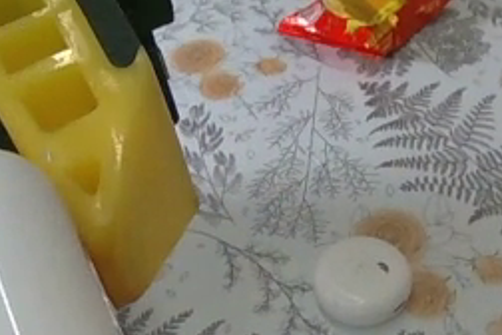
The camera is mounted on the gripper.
In a left-right mirrored copy of this photo, which side shows the round disc, left or right?
1: left 2: right
=> 1
If objects were handed over in order from the top of the image to the bottom, which of the snack packet at <363, 12> or the round disc would be handed over first?
1: the round disc 2: the snack packet
=> 2
Trimming the image upward from its lower edge, which of the snack packet at <363, 12> or the round disc is the last to be trimmed off?
1: the round disc 2: the snack packet
=> 2
Does a rightward nudge carry the snack packet at <363, 12> toward the centre or away from the centre of the image?
1: away from the centre 2: toward the centre
=> 1
Which direction, right or left, would you tug the snack packet at <363, 12> to get it nearer the middle of the image?
1: right 2: left
=> 2
